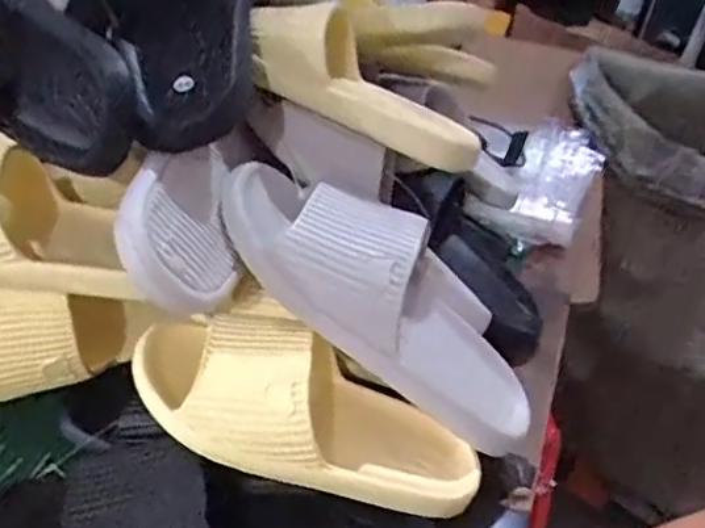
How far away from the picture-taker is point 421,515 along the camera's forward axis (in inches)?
19.45

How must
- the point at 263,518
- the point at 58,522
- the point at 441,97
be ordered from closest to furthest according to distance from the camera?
1. the point at 58,522
2. the point at 263,518
3. the point at 441,97

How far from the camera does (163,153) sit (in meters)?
0.491

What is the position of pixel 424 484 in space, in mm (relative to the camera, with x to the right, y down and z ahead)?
(49, 149, 497)

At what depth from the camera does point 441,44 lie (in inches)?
25.19

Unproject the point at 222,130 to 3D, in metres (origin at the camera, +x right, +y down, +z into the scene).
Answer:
(-0.091, -0.094, 0.516)

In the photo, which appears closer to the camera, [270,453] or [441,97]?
[270,453]

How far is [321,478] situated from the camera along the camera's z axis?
47.3 cm

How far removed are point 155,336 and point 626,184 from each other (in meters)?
0.753

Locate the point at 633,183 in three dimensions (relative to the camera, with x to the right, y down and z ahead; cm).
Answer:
(39.4, -11.4, 102.9)

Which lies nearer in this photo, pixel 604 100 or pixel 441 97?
pixel 441 97

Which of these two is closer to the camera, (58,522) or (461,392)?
(58,522)

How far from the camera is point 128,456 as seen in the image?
48.7cm

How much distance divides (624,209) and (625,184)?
3.9 centimetres

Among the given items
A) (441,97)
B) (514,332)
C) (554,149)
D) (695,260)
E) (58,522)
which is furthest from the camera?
(695,260)

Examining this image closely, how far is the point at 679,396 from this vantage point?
114.6 centimetres

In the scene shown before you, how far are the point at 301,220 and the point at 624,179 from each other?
0.675 meters

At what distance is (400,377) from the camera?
1.651ft

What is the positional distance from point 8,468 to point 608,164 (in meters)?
0.832

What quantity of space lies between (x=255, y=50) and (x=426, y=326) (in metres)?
0.236

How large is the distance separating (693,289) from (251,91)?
0.877 meters

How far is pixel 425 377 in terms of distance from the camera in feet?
1.662

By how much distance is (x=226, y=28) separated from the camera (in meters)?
0.492
